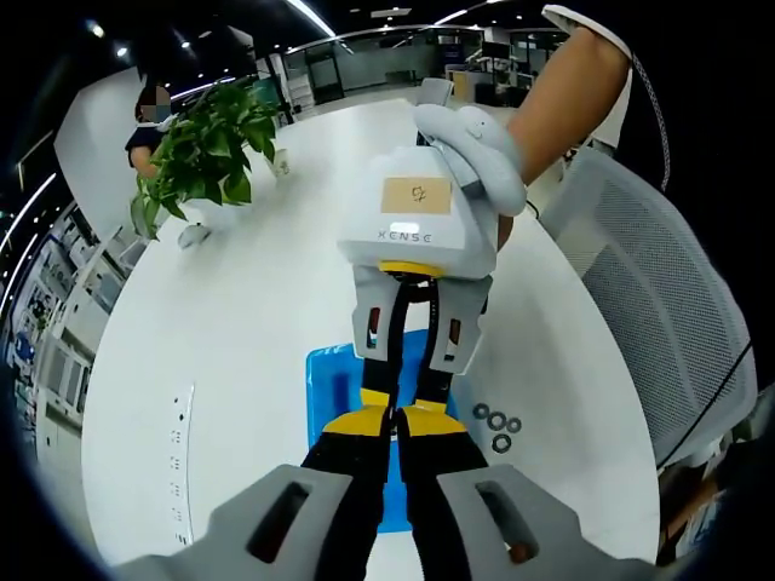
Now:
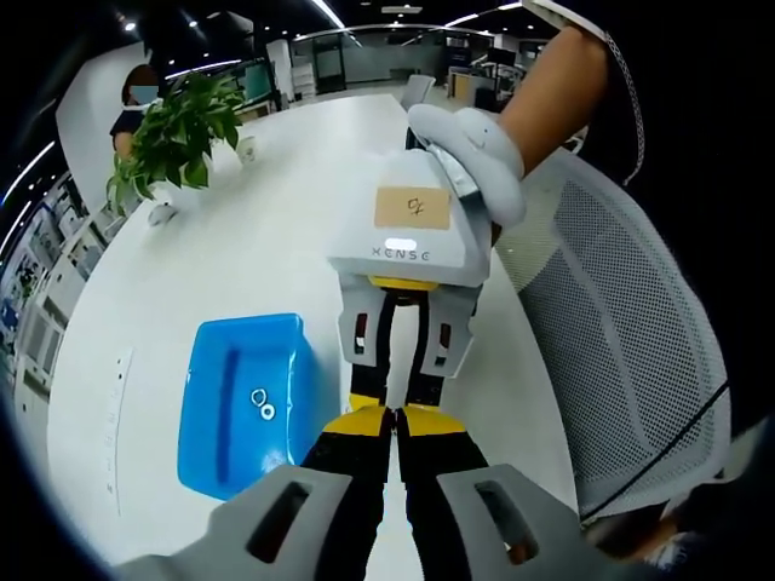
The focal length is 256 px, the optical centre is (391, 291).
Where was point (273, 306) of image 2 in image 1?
hidden
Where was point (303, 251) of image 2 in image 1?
hidden
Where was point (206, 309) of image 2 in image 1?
[285, 330]
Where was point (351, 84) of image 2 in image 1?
[349, 91]
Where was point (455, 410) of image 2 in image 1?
[557, 390]
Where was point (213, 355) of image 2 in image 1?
[320, 378]
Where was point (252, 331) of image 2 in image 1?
hidden
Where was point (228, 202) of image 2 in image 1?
[273, 217]
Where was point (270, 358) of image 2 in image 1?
hidden
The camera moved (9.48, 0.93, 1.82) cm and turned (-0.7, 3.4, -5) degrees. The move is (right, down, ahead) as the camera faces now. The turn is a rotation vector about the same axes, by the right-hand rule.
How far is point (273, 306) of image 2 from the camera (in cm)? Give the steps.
Same point in image 1: hidden, so can't triangulate
Estimated depth ≈ 28.3 cm
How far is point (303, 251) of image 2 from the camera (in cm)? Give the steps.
Same point in image 1: hidden, so can't triangulate
Estimated depth ≈ 34.1 cm
